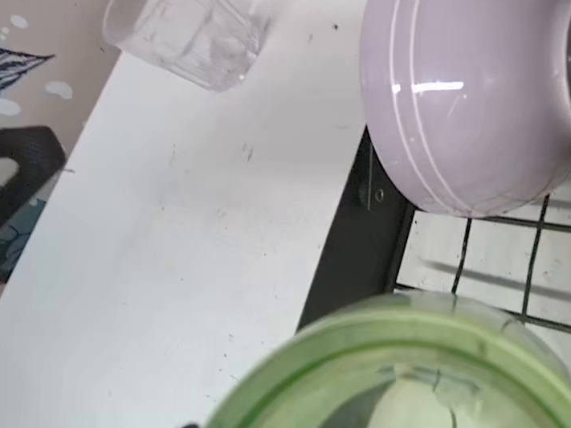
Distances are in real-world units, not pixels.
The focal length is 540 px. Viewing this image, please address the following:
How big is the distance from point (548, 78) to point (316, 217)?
0.668 feet

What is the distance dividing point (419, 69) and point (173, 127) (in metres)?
0.36

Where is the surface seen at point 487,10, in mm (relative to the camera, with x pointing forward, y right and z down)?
(160, 65, -62)

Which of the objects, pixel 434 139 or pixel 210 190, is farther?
pixel 210 190

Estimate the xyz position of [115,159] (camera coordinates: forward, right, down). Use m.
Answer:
(0.560, -0.151, -0.053)

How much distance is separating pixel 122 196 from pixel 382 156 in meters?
0.37

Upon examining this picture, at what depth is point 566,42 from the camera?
15.5 cm

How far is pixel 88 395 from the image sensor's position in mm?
455

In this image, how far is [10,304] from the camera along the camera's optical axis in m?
0.59

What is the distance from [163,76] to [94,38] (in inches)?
7.28

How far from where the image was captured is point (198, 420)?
1.196 feet

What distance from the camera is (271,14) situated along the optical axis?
0.46 m

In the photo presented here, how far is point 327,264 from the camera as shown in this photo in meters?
0.23

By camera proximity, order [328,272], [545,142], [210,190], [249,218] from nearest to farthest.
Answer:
[545,142] < [328,272] < [249,218] < [210,190]

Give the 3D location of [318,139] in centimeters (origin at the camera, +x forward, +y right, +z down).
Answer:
(36.9, 2.5, -4.8)

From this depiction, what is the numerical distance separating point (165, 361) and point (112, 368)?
5.9cm

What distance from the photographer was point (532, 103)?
6.37 inches

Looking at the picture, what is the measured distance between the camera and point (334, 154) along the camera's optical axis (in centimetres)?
35.4

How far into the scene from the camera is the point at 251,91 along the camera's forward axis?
0.44m

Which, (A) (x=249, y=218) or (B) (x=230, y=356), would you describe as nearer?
(B) (x=230, y=356)

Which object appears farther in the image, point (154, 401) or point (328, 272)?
point (154, 401)

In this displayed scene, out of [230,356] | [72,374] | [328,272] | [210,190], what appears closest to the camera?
[328,272]

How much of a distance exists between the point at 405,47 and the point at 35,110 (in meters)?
0.59
